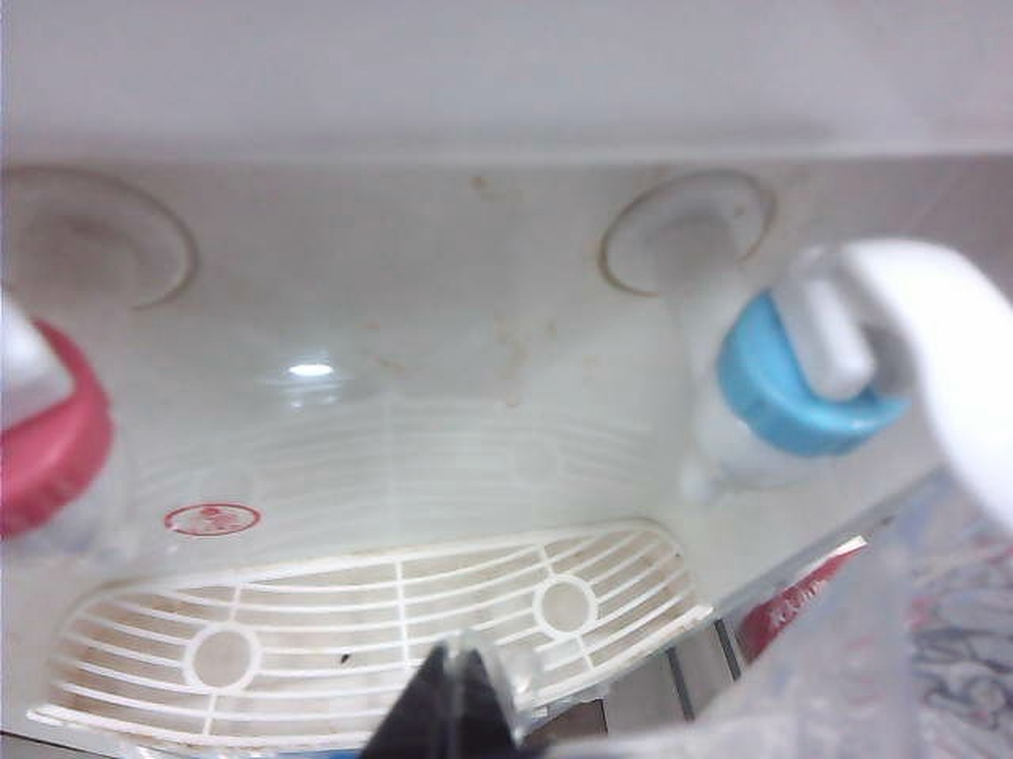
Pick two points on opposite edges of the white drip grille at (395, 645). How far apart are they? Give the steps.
Real size ≈ 23.5 cm
Edges: (49, 689), (709, 607)
Apparent size = √((709 − 49)² + (689 − 607)²) = 665 px
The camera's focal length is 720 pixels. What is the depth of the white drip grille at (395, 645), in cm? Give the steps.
Depth = focal length × real size / apparent size = 720 × 23.5 / 665 = 25.4 cm
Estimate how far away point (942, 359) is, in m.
0.071
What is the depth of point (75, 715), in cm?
23.4
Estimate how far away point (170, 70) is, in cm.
9.5
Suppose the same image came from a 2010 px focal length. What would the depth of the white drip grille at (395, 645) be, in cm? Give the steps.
Depth = focal length × real size / apparent size = 2010 × 23.5 / 665 = 71.0 cm
